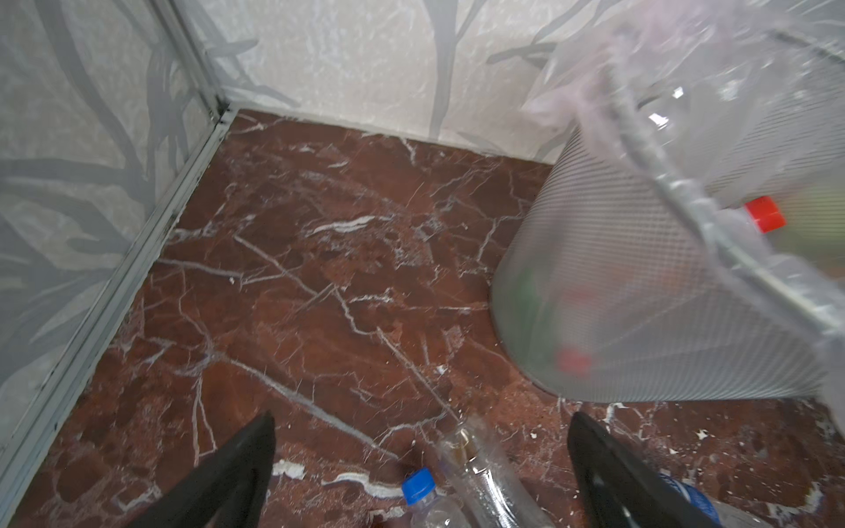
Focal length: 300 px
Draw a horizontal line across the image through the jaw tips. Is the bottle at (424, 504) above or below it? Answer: Below.
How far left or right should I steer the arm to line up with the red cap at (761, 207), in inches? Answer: Right by 12.4 in.
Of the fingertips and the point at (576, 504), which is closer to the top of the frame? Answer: The fingertips.
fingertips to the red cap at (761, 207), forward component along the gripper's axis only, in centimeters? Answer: Roughly 19.7 cm.
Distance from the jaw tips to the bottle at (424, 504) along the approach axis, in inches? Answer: Roughly 3.5 in.
